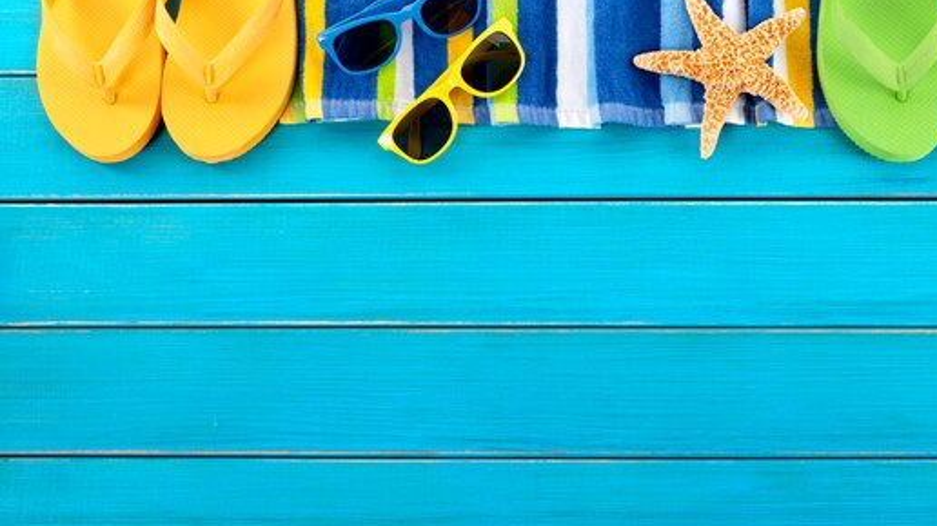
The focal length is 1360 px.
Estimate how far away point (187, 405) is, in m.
1.19
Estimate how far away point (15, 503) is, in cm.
118.4
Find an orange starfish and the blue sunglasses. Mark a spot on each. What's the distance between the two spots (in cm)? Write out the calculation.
Orange starfish: at (730, 66), depth ≈ 113.4 cm
Blue sunglasses: at (400, 8), depth ≈ 115.3 cm
Offset in the image plane ≈ 28.3 cm
Depth offset = 115.3 - 113.4 = 1.9 cm
Total distance = √(offset in the image plane² + depth offset²) = √(28.3² + 1.9²) = 28.4 cm
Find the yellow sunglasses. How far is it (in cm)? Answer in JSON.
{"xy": [436, 100], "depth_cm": 114.5}
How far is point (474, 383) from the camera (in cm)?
118.0
